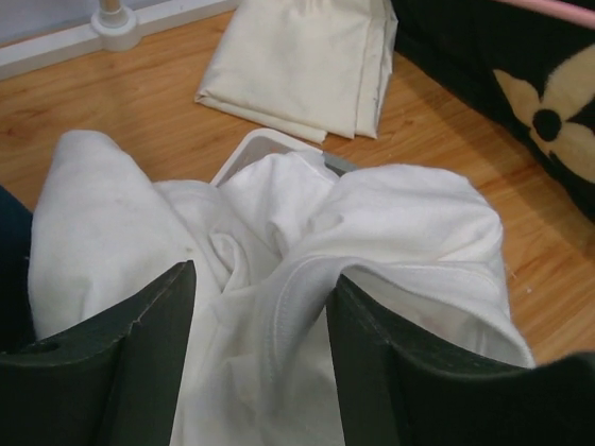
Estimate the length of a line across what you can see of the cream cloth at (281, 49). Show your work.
Actual size ≈ 21.3 cm
Endpoints: (223, 36), (389, 74)
Apparent size = sqrt((389 - 223)^2 + (74 - 36)^2) = 170 px
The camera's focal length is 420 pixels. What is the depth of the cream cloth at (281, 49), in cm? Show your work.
Depth = focal length * actual size / apparent size = 420 * 21.3 / 170 = 52.6 cm
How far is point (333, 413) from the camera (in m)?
0.148
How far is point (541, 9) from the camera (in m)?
0.358
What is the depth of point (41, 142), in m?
0.448
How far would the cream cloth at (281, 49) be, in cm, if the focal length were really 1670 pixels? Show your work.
Depth = focal length * actual size / apparent size = 1670 * 21.3 / 170 = 209.2 cm
